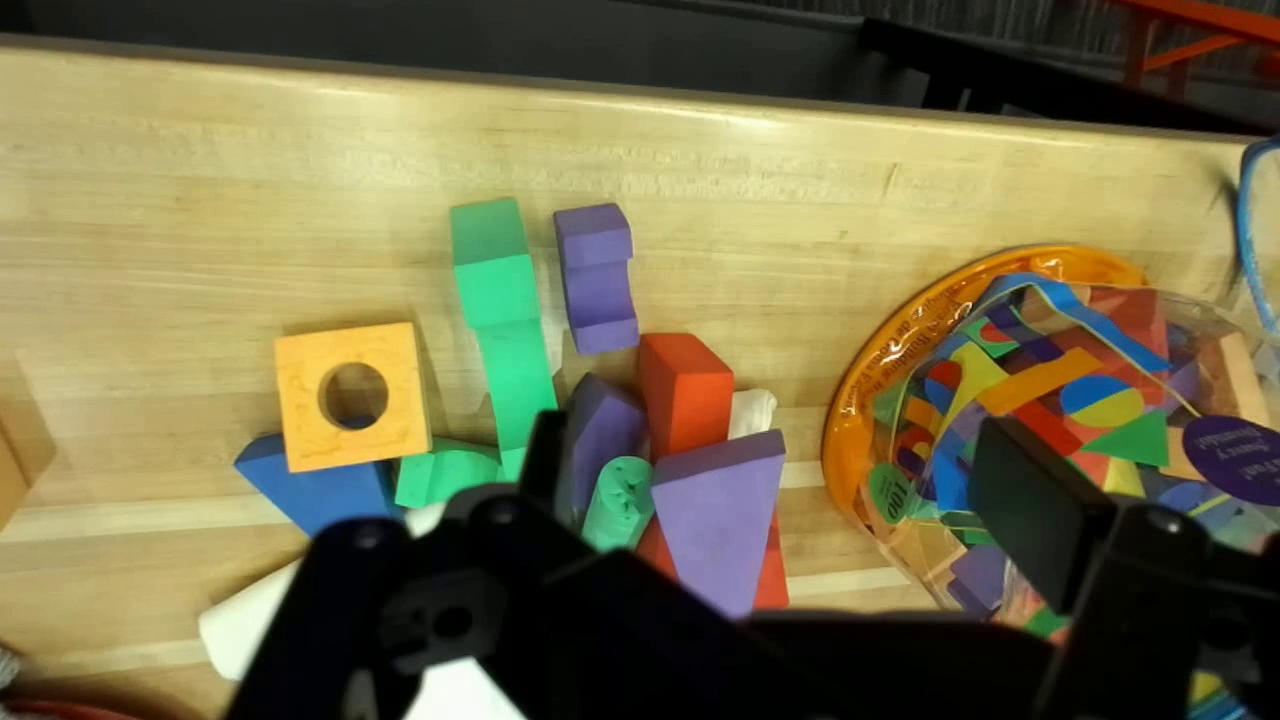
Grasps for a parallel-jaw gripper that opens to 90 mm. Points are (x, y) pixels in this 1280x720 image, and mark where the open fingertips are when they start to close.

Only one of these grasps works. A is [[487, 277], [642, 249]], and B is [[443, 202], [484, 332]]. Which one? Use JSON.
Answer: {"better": "B", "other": "finger_hits_object"}

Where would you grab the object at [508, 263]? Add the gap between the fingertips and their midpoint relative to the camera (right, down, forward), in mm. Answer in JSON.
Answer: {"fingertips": [[437, 274], [550, 256]], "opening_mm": 58, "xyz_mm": [-75, -49, 375]}

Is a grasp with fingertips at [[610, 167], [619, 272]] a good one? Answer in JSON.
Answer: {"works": true}

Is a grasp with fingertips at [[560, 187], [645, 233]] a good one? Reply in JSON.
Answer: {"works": false, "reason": "blocked"}

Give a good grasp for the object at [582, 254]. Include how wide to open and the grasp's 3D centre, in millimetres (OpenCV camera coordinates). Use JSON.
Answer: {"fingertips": [[588, 171], [591, 274]], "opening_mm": 61, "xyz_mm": [-28, -76, 409]}

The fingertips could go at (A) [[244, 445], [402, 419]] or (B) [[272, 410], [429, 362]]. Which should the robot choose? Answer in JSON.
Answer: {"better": "B", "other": "finger_hits_object"}

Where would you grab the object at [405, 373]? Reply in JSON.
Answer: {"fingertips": [[268, 400], [435, 377]]}

